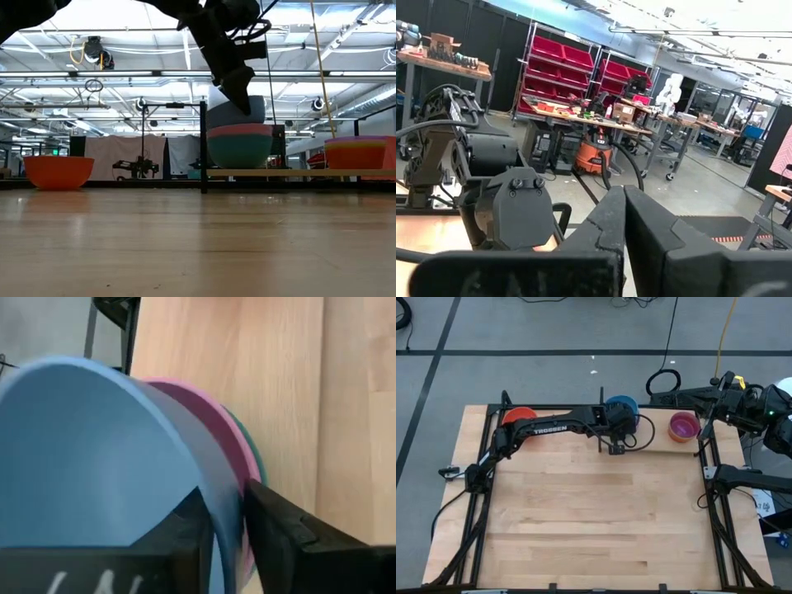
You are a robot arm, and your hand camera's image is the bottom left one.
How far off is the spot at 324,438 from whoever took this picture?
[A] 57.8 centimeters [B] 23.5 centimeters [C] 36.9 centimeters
[B] 23.5 centimeters

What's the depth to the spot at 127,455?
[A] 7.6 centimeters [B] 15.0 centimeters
[B] 15.0 centimeters

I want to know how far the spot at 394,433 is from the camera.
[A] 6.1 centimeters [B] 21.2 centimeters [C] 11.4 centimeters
[B] 21.2 centimeters

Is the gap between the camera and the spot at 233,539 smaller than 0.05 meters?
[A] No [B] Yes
[A] No

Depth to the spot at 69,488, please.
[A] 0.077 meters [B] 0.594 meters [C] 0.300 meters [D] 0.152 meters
[D] 0.152 meters

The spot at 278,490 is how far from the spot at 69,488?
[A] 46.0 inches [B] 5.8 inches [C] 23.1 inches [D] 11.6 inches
[B] 5.8 inches

